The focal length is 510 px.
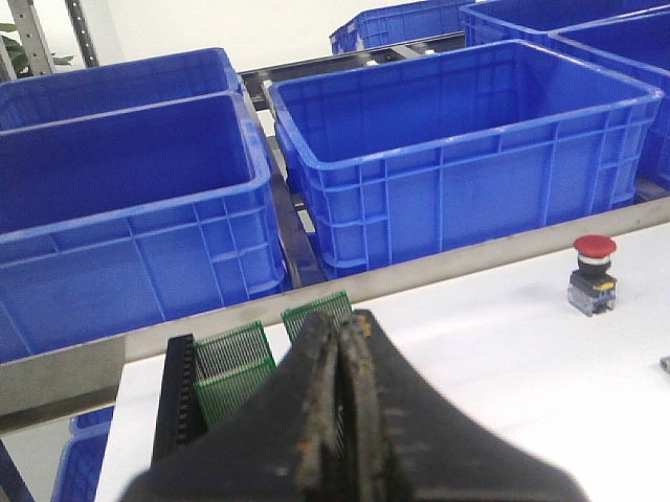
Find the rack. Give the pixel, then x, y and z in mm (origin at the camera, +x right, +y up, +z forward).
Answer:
(180, 397), at (-111, -122, 370)

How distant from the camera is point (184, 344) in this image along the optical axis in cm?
42.7

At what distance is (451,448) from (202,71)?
1.072 meters

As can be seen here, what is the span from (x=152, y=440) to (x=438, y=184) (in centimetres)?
38.3

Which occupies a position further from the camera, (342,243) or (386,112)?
(386,112)

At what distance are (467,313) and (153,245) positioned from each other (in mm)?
340

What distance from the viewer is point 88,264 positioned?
0.513m

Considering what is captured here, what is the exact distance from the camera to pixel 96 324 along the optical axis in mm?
554

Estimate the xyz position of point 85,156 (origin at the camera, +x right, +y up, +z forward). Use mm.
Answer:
(-366, 104, 755)

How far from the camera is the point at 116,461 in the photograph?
0.445m

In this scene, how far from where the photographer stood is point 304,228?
2.284 ft

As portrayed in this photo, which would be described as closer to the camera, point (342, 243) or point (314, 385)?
point (314, 385)

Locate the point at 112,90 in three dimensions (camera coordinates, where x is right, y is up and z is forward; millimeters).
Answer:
(-440, 271, 1019)

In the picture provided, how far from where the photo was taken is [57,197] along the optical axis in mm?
771

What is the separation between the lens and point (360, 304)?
60.6 centimetres

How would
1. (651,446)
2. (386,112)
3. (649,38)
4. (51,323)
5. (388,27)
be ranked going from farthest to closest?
(388,27) → (649,38) → (386,112) → (51,323) → (651,446)

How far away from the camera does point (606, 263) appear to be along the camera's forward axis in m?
0.508

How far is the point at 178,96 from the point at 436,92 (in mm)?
527
